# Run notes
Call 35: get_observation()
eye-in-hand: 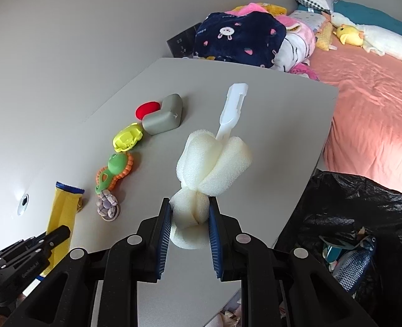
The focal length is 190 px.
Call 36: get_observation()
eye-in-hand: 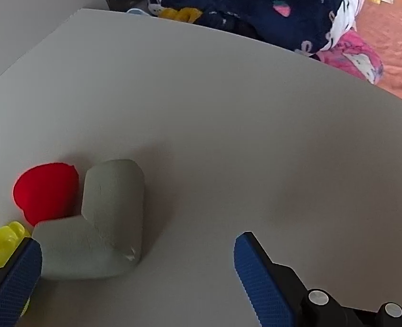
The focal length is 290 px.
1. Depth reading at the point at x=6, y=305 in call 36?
2.6 in
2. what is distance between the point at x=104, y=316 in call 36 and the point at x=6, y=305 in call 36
3.1 in
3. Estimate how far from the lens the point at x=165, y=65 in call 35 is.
18.1 in
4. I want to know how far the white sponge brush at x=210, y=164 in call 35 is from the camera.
4.6 in
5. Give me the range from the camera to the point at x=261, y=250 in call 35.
2.8 in
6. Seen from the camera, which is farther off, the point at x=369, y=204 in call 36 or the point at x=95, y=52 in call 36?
The point at x=95, y=52 in call 36
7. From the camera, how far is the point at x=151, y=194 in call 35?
9.4 in
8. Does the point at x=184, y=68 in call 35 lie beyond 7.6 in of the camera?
Yep
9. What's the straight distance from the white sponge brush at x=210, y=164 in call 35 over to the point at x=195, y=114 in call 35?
8.0 in
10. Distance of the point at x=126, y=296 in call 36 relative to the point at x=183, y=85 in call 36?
6.1 in
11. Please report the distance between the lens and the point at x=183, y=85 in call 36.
8.7 in
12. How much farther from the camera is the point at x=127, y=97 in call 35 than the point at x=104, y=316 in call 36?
11.0 in
